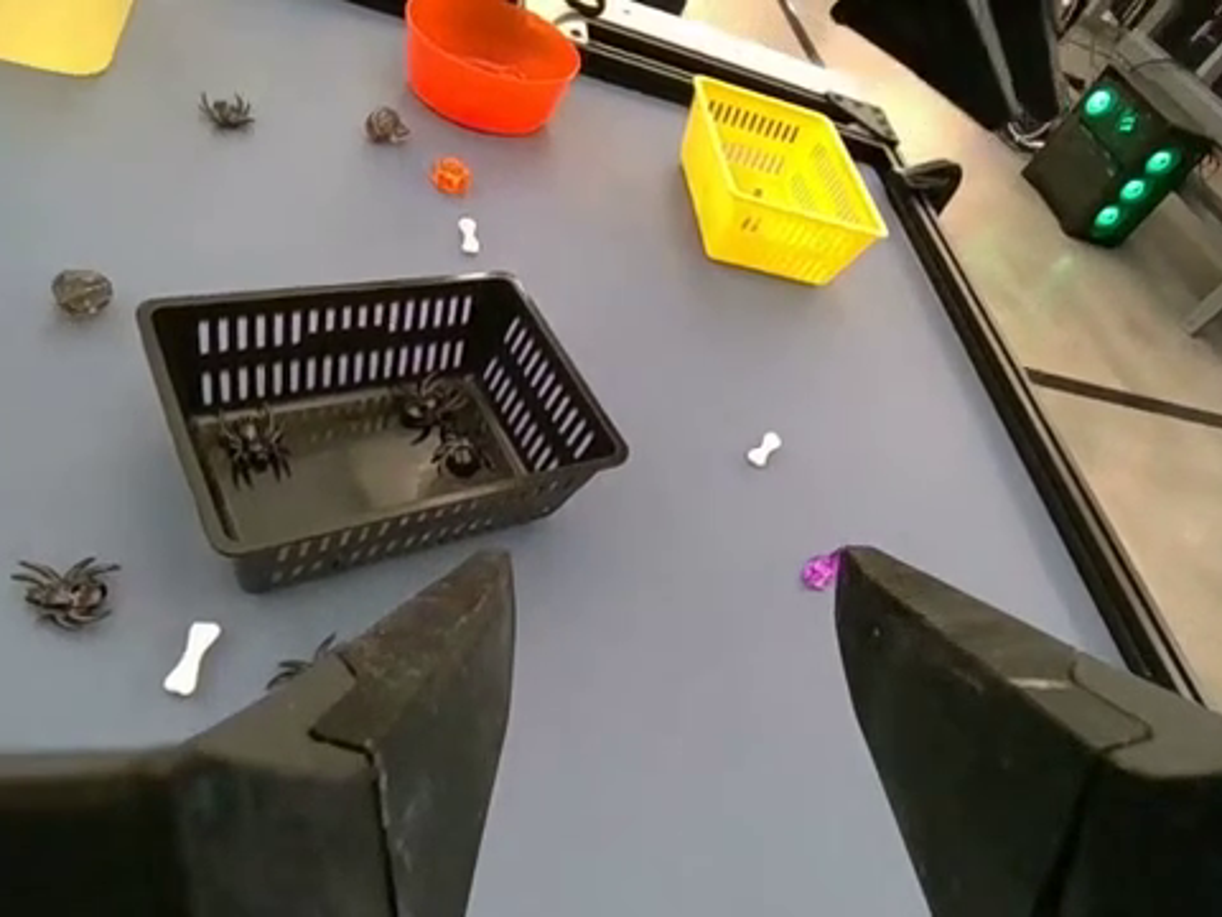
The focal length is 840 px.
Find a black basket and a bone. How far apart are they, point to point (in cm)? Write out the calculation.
Black basket: at (322, 352), depth ≈ 34.2 cm
Bone: at (202, 632), depth ≈ 27.7 cm
Offset across the image ≈ 10.3 cm
Depth offset = 34.2 - 27.7 = 6.5 cm
Distance = √(offset across the image² + depth offset²) = √(10.3² + 6.5²) = 12.2 cm
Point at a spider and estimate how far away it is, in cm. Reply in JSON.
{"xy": [67, 597], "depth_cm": 27.0}
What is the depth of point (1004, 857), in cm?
7.1
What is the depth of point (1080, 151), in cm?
323.6
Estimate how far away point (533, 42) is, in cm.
59.2
